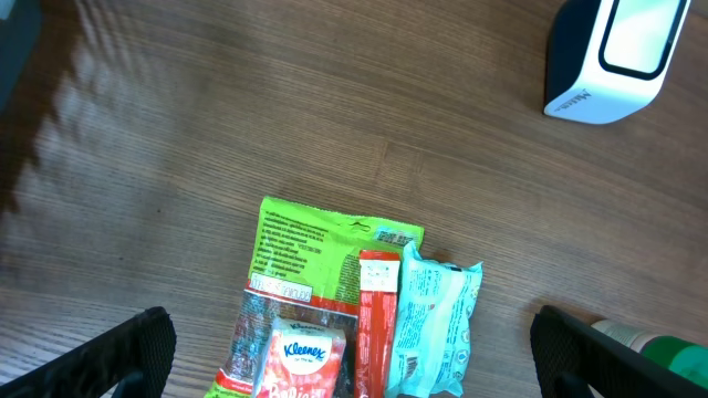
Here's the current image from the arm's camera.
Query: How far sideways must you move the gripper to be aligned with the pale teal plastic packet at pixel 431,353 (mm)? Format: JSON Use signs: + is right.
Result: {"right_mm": 64}
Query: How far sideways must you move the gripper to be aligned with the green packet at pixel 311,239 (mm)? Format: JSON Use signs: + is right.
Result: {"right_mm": -34}
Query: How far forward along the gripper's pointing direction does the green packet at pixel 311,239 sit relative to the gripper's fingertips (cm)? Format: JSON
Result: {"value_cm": 17.2}
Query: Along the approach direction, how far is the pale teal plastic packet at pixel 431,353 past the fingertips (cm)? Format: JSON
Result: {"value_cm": 13.7}
